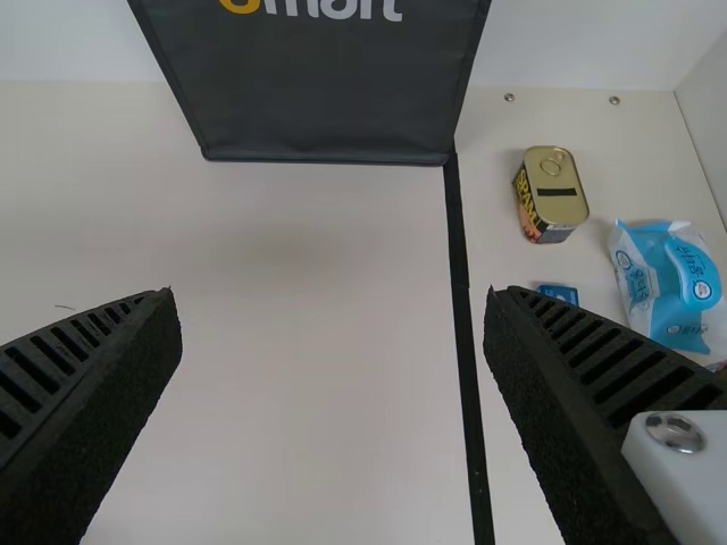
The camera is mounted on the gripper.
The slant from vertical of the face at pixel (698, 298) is 65 degrees.
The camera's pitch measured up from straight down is 24 degrees.
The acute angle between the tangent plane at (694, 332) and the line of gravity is 40 degrees.
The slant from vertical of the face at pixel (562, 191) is 88 degrees.
